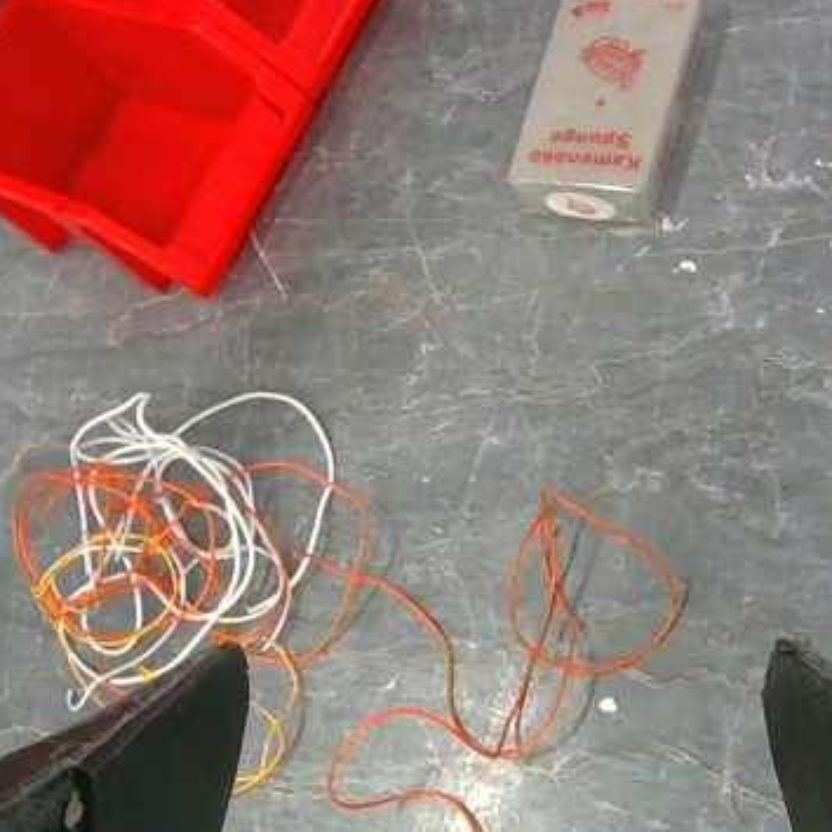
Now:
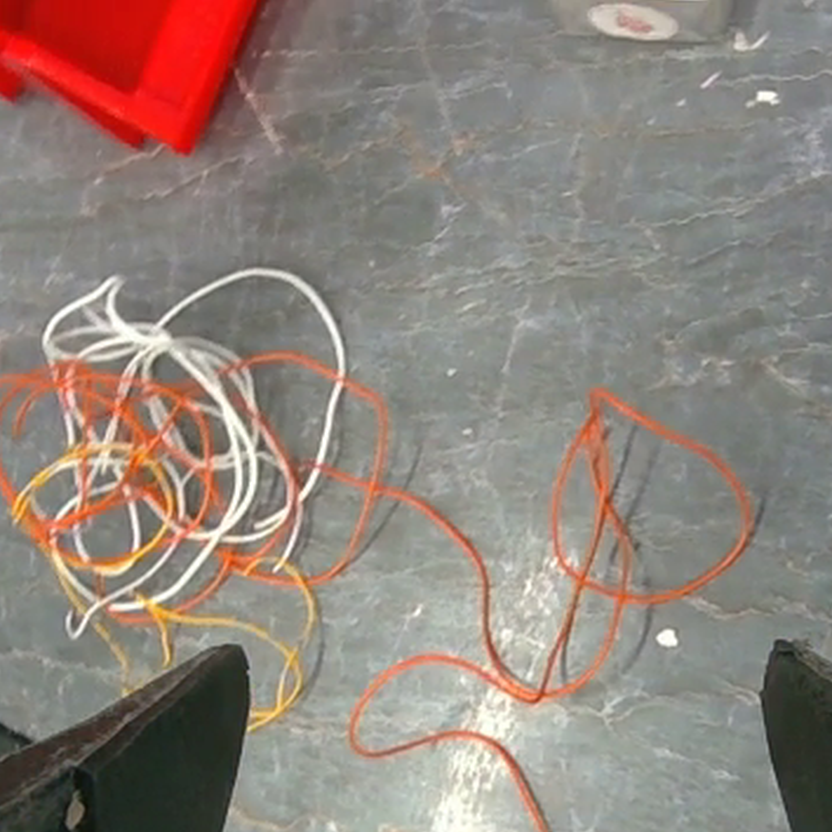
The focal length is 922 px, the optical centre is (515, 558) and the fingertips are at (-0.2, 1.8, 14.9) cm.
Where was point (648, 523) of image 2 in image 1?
[592, 607]
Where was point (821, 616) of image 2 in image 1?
[738, 684]
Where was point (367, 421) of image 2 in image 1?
[352, 520]
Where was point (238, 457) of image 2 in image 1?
[237, 549]
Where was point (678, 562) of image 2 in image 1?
[617, 640]
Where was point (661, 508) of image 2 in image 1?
[603, 594]
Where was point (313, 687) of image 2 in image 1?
[294, 753]
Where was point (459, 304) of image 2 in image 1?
[434, 424]
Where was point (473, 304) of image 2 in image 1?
[446, 424]
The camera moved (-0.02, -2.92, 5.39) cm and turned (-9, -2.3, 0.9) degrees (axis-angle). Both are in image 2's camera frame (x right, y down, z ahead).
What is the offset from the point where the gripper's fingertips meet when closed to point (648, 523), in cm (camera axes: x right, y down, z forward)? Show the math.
Same point in image 1: (592, 607)
Lens distortion: small
Corrected for the turn = (592, 607) rotated by (9, 2.3, -0.9) degrees = (630, 460)
Parallax in y = 460 - 523 = -63 px
Pixels from centre = 460 - 558 = -98 px
Depth = (focal length × move down - pixels from centre × move ahead) / parallax = (922 × (-2.92) - (-98) × 5.39) / (-63) = (-2692.24 - (-528.22)) / (-63) = -2164.02 / (-63) = 34.3 cm
Right of the camera = (x - centre x) × depth / focal length = (648 - 515) × 34.3 / 922 = 4.9 cm
Down from the camera = (y - centre y) × depth / focal length = (523 - 558) × 34.3 / 922 = -1.3 cm
Offset = (right, down, depth) - fingertips = (4.9, -1.3, 34.3) - (-0.2, 1.8, 14.9) = (5.1, -3.1, 19.4) cm
Would the fingertips close on that exact spot? no
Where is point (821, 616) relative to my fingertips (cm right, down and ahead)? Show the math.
Same point in image 1: (738, 684)
Lens distortion: small
Corrected for the turn = (738, 684) rotated by (9, 2.3, -0.9) degrees = (776, 535)
Parallax in y = 535 - 616 = -81 px
Pixels from centre = 535 - 558 = -23 px
Depth = (focal length × move down - pixels from centre × move ahead) / parallax = (922 × (-2.92) - (-23) × 5.39) / (-81) = (-2692.24 - (-123.97)) / (-81) = -2568.27 / (-81) = 31.7 cm
Right of the camera = (x - centre x) × depth / focal length = (821 - 515) × 31.7 / 922 = 10.5 cm
Down from the camera = (y - centre y) × depth / focal length = (616 - 558) × 31.7 / 922 = 2.0 cm
Offset = (right, down, depth) - fingertips = (10.5, 2.0, 31.7) - (-0.2, 1.8, 14.9) = (10.7, 0.2, 16.8) cm
Would the fingertips close on that exact spot? no
